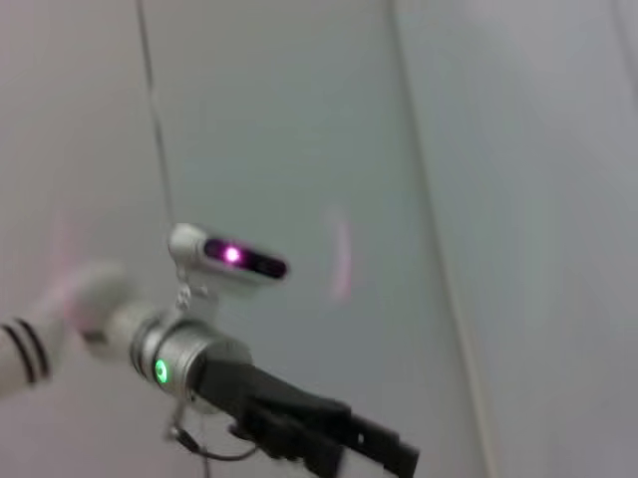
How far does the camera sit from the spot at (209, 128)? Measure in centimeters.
Depth: 79.4 cm.
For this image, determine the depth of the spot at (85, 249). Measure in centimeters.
73.8 cm, roughly.
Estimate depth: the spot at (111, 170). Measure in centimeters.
Close to 75.9 cm.
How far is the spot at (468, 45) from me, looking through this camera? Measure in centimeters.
Roughly 76.9 cm.
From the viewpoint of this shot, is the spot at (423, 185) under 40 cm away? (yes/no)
No.
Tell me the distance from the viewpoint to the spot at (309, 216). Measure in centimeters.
It's about 80.9 cm away.
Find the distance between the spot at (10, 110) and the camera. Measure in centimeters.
Somewhere near 74.3 cm.
